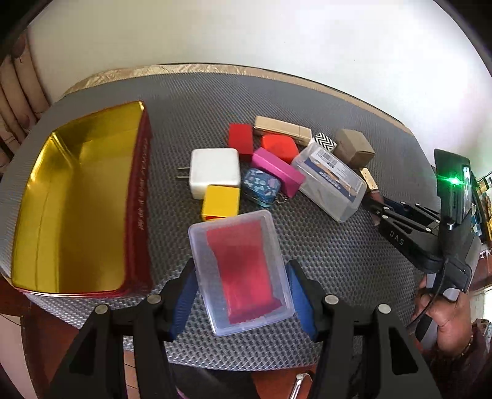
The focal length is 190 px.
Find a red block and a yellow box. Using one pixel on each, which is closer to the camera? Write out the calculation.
Red block: at (240, 132), depth ≈ 25.0 cm
Yellow box: at (221, 200), depth ≈ 18.5 cm
Depths: 18.5 < 25.0
Answer: yellow box
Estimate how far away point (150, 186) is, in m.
0.20
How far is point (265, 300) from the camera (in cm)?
10.5
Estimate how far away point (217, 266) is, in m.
0.11
